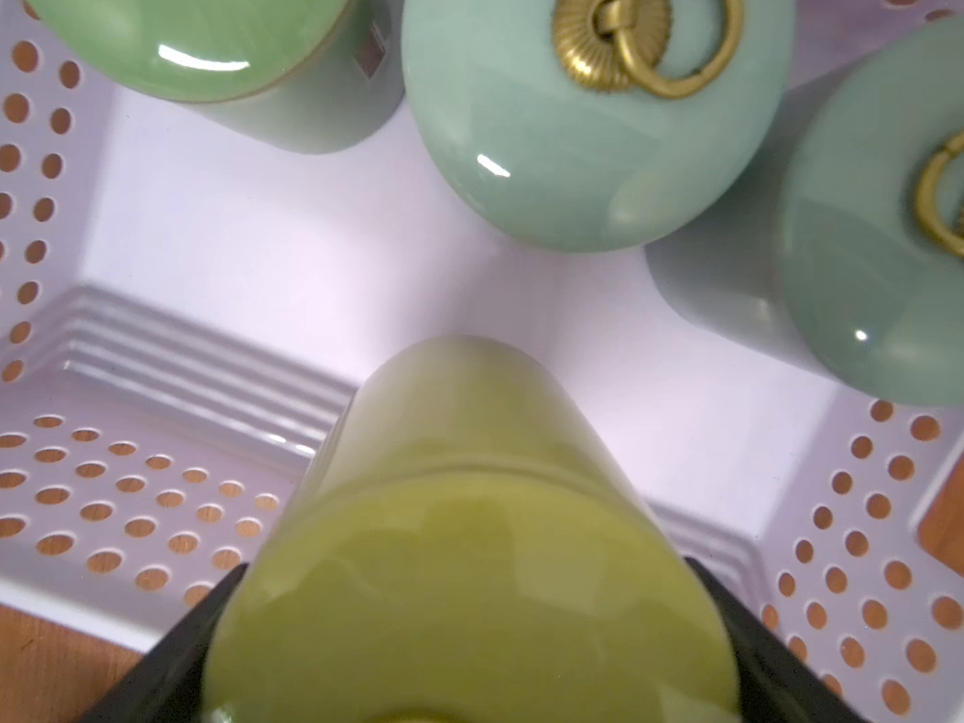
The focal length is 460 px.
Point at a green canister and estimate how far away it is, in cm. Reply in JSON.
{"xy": [242, 25], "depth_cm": 9.0}
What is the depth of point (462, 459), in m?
0.071
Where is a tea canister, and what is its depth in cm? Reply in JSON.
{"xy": [599, 53], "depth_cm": 8.2}
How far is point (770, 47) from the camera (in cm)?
8.8
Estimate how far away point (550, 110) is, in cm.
8.8
